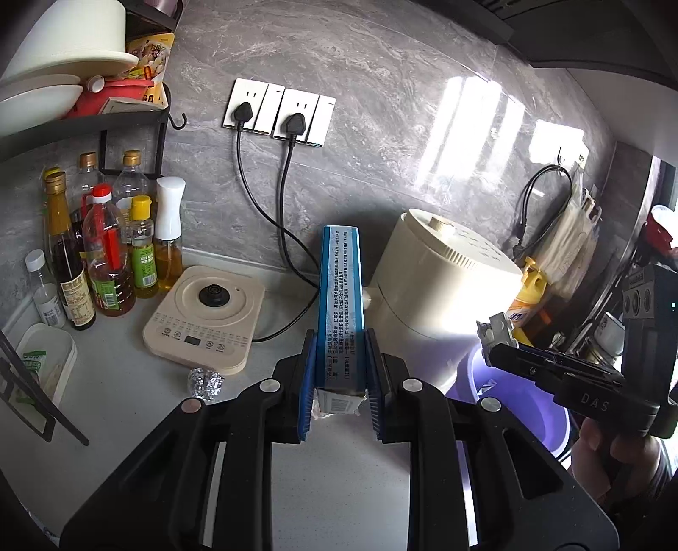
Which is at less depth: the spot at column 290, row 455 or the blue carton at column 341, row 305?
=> blue carton at column 341, row 305
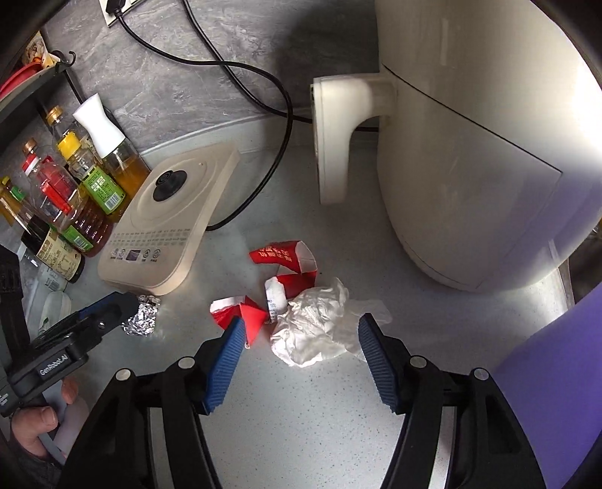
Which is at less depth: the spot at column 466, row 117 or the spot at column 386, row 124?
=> spot at column 466, row 117
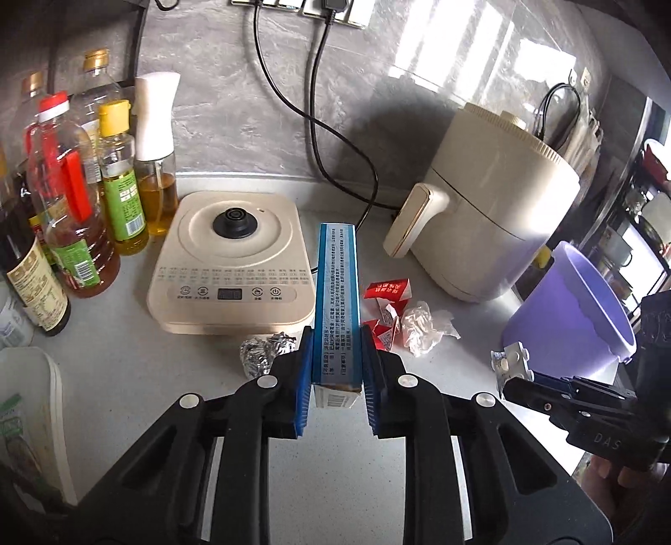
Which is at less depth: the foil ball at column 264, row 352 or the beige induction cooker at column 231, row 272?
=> foil ball
